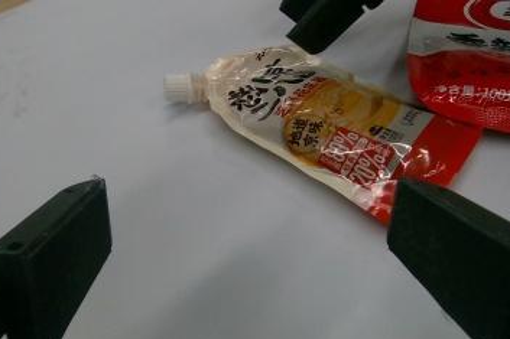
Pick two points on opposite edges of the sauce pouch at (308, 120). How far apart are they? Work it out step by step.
True size ≈ 15.8 cm
Edges: (203, 73), (448, 182)
Apparent size = √((448 − 203)² + (182 − 73)²) = 268 px
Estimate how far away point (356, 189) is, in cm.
15.1
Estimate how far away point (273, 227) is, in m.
0.155
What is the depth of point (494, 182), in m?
0.155
